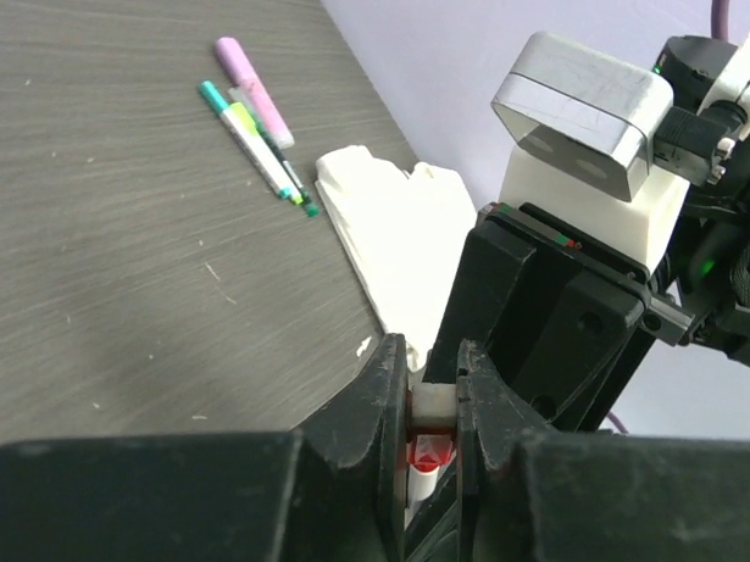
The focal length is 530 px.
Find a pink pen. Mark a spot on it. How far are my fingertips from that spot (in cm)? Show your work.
Where the fingertips would meet: at (430, 354), depth ≈ 14.9 cm
Pink pen: at (232, 56), depth ≈ 49.9 cm
Ahead = object depth - fingertip depth = 49.9 - 14.9 = 35.0 cm
Right of the fingertips ≈ -19.4 cm
Down from the fingertips ≈ -24.1 cm
Total distance = √(ahead² + right² + down²) = √(35.0² + (-19.4)² + (-24.1)²) = 46.7 cm
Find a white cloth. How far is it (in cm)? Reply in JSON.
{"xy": [401, 215], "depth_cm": 56.9}
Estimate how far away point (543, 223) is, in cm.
17.8
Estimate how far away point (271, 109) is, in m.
0.507
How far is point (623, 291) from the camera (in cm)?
15.8
